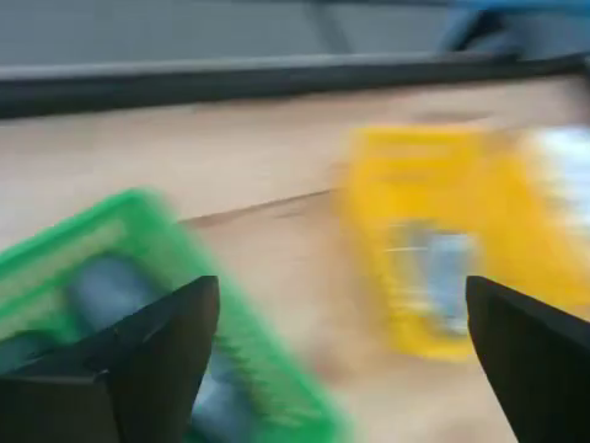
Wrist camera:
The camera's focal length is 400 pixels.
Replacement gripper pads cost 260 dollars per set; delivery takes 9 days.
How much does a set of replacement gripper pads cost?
A set of replacement gripper pads costs 260 dollars.
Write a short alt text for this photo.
A blurry view past two dark gripper fingers of a green basket and a yellow container on a light brown surface.
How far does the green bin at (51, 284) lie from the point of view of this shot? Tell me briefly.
About 18 centimeters from the camera.
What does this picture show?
It shows a blurred close view of a light brown surface holding a green basket with dark items inside and a yellow container with something greyish in it, with dark gripper fingers at the lower edges.
